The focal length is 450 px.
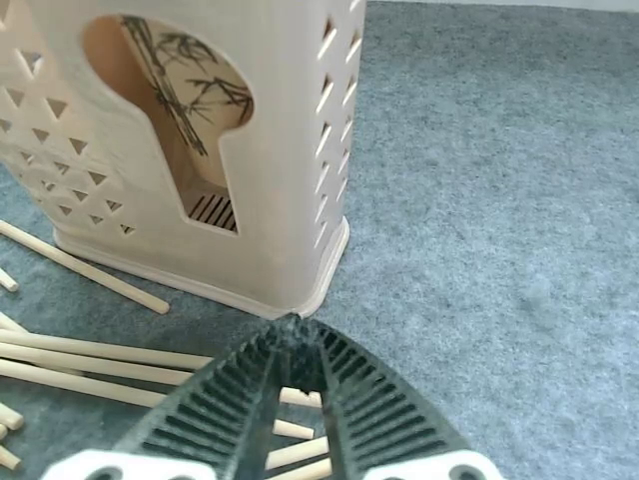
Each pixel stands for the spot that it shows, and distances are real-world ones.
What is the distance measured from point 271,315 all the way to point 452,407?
0.09m

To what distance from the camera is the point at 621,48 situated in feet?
1.18

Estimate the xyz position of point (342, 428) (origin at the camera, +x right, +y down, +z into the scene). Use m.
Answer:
(0.002, 0.037, 0.089)

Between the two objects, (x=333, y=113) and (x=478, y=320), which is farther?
(x=478, y=320)

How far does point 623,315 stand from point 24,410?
0.26 metres

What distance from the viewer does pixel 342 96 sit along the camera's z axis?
0.15 m

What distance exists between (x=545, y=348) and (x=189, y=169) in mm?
166

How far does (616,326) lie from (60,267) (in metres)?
0.26

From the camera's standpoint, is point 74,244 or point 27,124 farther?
point 74,244

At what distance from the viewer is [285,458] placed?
165mm

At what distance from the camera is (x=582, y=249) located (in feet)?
0.77

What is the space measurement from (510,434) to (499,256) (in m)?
0.09

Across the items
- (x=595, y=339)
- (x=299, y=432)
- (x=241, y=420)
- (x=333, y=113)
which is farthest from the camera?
(x=595, y=339)

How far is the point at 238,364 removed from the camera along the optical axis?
0.348ft

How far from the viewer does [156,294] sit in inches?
8.28

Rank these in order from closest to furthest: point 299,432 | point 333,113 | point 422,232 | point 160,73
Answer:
1. point 160,73
2. point 333,113
3. point 299,432
4. point 422,232

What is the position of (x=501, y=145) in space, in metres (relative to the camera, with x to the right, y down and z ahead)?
(0.107, -0.059, 0.283)

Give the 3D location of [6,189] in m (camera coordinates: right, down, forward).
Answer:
(-0.179, -0.028, 0.249)

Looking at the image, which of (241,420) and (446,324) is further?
(446,324)

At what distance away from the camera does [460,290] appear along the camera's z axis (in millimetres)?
216

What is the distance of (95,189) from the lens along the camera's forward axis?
0.564 ft

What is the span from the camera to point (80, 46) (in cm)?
11.5

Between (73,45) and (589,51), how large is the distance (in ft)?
1.23
